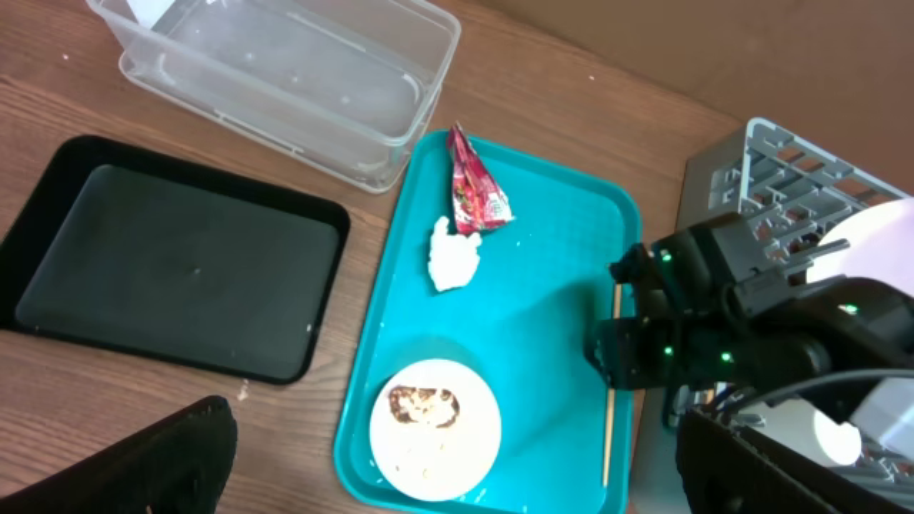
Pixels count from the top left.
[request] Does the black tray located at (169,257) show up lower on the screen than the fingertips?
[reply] no
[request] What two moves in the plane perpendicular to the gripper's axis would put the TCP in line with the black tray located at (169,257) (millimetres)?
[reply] 280 millimetres to the left and 123 millimetres down
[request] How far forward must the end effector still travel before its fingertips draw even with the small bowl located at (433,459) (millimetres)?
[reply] 237 millimetres
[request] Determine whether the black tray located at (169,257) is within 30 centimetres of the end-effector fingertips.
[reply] no
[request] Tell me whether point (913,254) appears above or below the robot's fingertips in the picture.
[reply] above
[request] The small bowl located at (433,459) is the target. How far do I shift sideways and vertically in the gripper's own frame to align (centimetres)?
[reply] 2.3 centimetres to the left and 28.9 centimetres down
